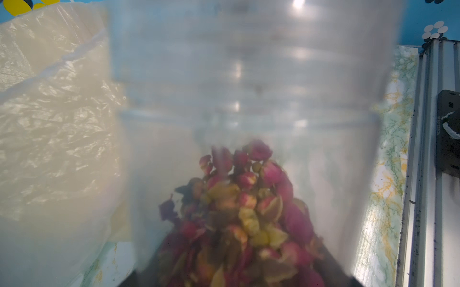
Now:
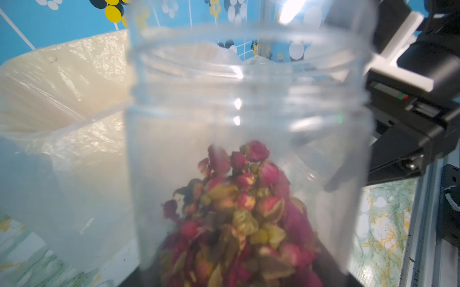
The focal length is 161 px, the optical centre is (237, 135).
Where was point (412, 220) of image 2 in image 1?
[409, 160]
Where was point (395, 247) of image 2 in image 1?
[393, 194]
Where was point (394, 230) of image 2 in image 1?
[391, 176]
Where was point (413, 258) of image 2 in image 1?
[413, 200]
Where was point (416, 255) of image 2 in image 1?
[417, 195]
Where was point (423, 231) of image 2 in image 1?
[421, 170]
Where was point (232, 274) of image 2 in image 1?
on the gripper
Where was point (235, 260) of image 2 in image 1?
on the gripper
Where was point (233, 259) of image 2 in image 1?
on the gripper
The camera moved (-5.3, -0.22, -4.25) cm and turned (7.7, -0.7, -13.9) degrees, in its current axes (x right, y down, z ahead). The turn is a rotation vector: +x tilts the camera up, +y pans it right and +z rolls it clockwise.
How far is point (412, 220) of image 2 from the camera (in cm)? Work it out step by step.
Match in image 1: (409, 160)
Lens distortion: small
With the camera's turn undone = (409, 160) rotated by (-7.7, 0.7, 13.9) degrees = (407, 227)
Disparity in y = 227 - 220 = 7 px, too small to triangulate
Depth: about 32.0 cm
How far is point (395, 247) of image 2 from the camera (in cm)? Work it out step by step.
Match in image 1: (393, 194)
Lens distortion: small, but non-square pixels can throw off triangulation
Depth: about 29.1 cm
